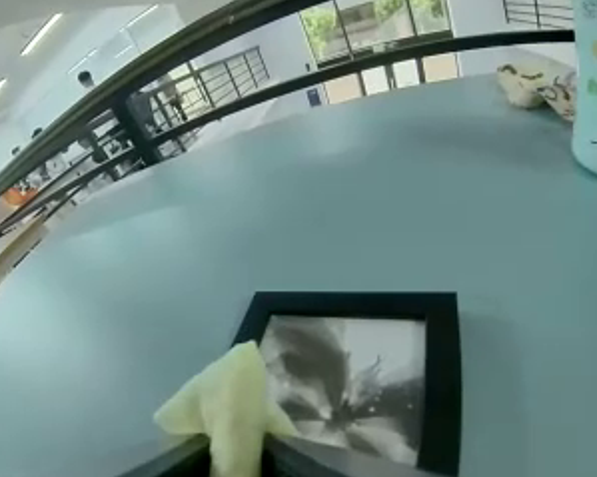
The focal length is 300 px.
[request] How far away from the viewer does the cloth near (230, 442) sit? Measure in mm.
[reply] 80 millimeters
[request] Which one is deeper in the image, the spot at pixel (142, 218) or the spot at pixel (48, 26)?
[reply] The spot at pixel (48, 26)
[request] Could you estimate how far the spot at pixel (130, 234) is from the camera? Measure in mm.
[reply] 353 millimeters
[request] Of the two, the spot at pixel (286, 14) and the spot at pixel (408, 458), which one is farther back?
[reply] The spot at pixel (286, 14)
